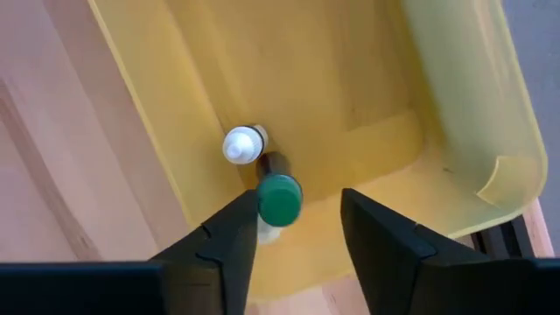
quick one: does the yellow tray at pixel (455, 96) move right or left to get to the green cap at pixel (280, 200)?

Left.

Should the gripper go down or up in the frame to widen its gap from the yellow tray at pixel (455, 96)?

Down.

